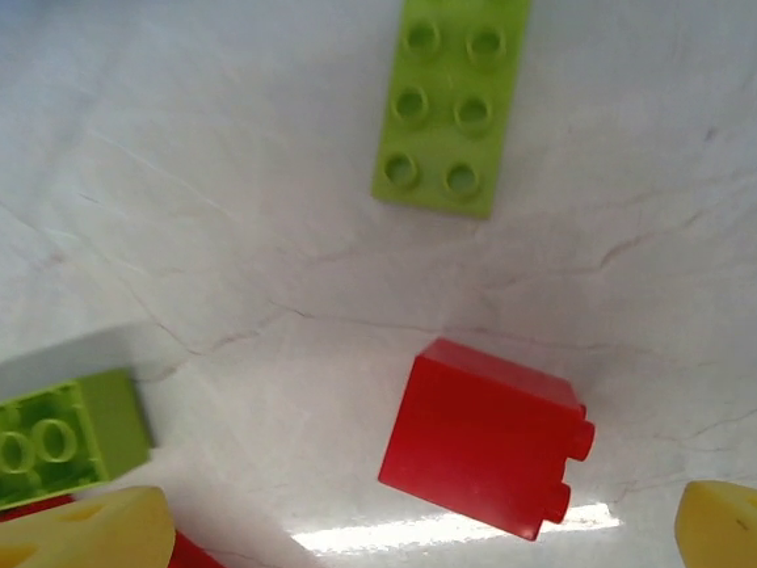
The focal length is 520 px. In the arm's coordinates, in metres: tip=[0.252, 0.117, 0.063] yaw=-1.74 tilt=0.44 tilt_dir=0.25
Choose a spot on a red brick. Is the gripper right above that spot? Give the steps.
Red brick: pixel (486, 440)
Going straight down, the gripper lands at: (440, 466)
Gap right in the image ≈ 0.010 m
Gap up in the image ≈ 0.007 m
Image right, in the arm's axes = (cos(yaw), sin(yaw)) = (cos(-1.74), sin(-1.74)) = (-0.168, -0.986)
Image up, in the arm's axes = (-sin(yaw), cos(yaw)) = (0.986, -0.168)
Move = gap right × image right + gap up × image up = 0.010 × (-0.168, -0.986) + 0.007 × (0.986, -0.168) = (0.005, -0.011) m
Target = tip + move = (0.252, 0.117) + (0.005, -0.011) = (0.257, 0.106) m
Distance to move = √(0.005² + (-0.011)²) = 0.012 m
Lined up (within 0.02 m)? 0.012 < 0.02, so yes
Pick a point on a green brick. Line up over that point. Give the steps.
Green brick: pixel (66, 434)
Going straight down, the gripper lands at: (440, 466)
Gap right in the image ≈ -0.111 m
Gap up in the image ≈ -0.002 m
Image right, in the arm's axes = (cos(yaw), sin(yaw)) = (cos(-1.74), sin(-1.74)) = (-0.168, -0.986)
Image up, in the arm's axes = (-sin(yaw), cos(yaw)) = (0.986, -0.168)
Move = gap right × image right + gap up × image up = -0.111 × (-0.168, -0.986) + (-0.002) × (0.986, -0.168) = (0.017, 0.110) m
Target = tip + move = (0.252, 0.117) + (0.017, 0.110) = (0.269, 0.227) m
Distance to move = √(0.017² + 0.110²) = 0.111 m
Lined up already (within 0.02 m)? 0.111 ≥ 0.02, so no
